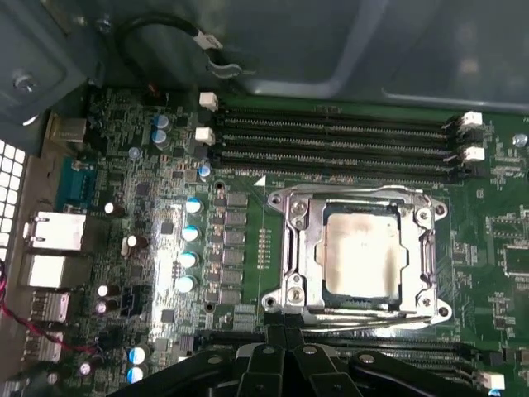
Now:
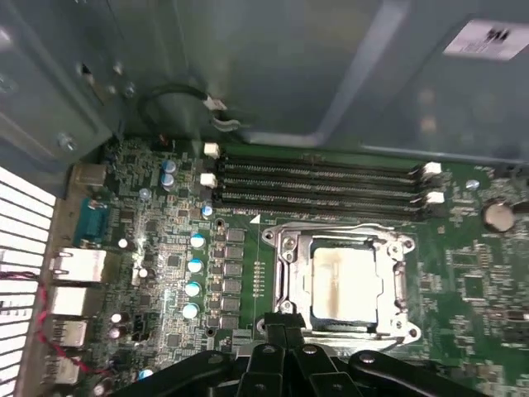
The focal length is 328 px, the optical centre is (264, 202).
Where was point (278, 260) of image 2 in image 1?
[287, 227]
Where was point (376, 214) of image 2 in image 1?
[401, 175]
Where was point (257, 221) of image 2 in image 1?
[262, 183]
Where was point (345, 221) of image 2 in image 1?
[364, 183]
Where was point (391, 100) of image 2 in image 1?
[425, 26]
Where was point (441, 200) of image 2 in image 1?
[482, 157]
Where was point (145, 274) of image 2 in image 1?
[134, 242]
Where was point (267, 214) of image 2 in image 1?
[274, 175]
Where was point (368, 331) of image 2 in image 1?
[389, 308]
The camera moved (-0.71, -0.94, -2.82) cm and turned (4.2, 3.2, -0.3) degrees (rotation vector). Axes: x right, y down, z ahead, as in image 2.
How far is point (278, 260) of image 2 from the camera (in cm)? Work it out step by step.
In image 1: (287, 227)
Lens distortion: small
With the camera's turn undone = (287, 227) rotated by (-4.2, -3.2, 0.3) degrees = (269, 251)
Parallax in x = 269 - 278 = -9 px, too small to triangulate
Estimated depth ≈ 20.9 cm
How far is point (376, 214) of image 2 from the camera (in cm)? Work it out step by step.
In image 1: (401, 175)
Lens distortion: small
With the camera's turn undone = (401, 175) rotated by (-4.2, -3.2, 0.3) degrees = (380, 200)
Parallax in y = 200 - 214 = -14 px
Pixels from centre = 200 - 202 = -2 px
Depth = (focal length * move down - pixels from centre * move ahead) / parallax = (328 * (-0.94) - (-2) * (-2.82)) / (-14) = (-308.32 - 5.64) / (-14) = -313.96 / (-14) = 22.4 cm
